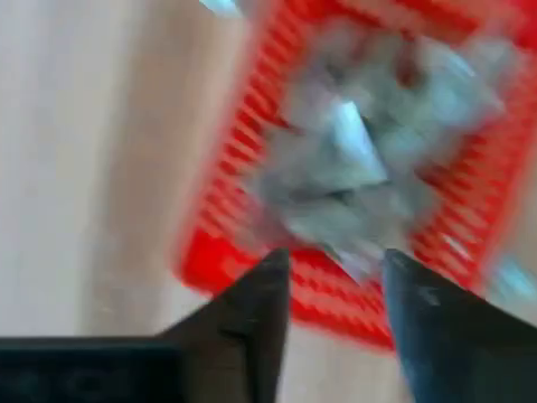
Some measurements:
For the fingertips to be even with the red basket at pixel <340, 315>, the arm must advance 1.3 in.
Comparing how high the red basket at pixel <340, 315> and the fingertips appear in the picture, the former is lower.
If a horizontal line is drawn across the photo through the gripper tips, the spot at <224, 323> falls below it.
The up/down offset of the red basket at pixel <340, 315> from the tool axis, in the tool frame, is 1.6 in down.
